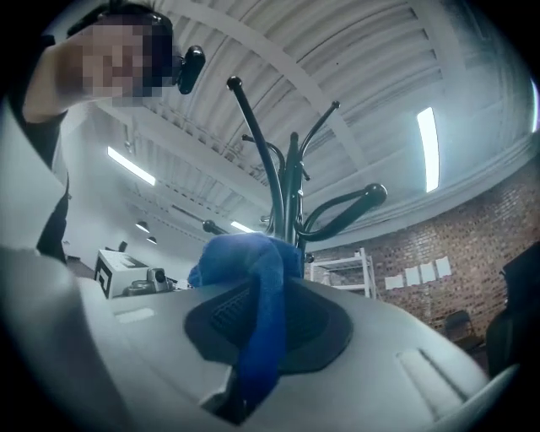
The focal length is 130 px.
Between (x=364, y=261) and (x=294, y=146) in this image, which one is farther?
(x=364, y=261)

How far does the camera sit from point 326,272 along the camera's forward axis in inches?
82.30

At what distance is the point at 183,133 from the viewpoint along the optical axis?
1522 mm

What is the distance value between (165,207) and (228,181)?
11.949 ft

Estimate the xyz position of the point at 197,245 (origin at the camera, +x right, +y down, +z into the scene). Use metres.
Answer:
(-3.238, 1.379, 4.950)

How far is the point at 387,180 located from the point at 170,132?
11.561ft

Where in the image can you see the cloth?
(245, 258)

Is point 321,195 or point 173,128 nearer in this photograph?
point 173,128

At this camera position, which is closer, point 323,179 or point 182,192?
point 323,179

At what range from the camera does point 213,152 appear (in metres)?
1.801

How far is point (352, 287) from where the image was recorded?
1546mm

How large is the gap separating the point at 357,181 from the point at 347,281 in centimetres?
186.6

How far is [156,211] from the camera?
381.1cm

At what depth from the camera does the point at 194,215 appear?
10.760ft

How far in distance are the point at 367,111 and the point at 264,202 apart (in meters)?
1.994

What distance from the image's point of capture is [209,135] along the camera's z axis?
5.252 ft

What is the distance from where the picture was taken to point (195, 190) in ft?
9.000

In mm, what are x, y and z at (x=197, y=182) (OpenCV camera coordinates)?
(-1636, -684, 2502)
